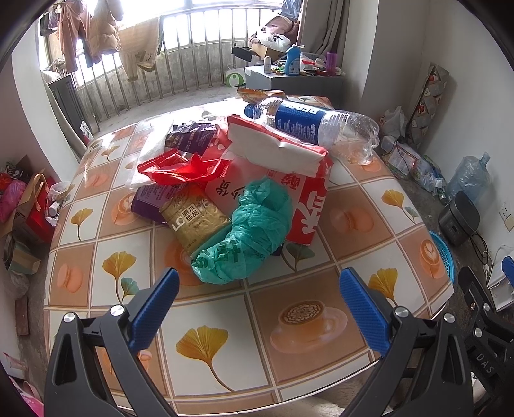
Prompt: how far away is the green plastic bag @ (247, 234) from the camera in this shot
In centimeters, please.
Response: Around 15.7 centimeters.

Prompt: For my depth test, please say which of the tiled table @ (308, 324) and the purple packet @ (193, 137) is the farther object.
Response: I'd go with the purple packet.

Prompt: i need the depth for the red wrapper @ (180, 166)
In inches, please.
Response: It's about 8.3 inches away.

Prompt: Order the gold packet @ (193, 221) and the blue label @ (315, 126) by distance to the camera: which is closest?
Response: Closer: the gold packet

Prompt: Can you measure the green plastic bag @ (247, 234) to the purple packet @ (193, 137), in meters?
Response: Looks like 0.178 meters.

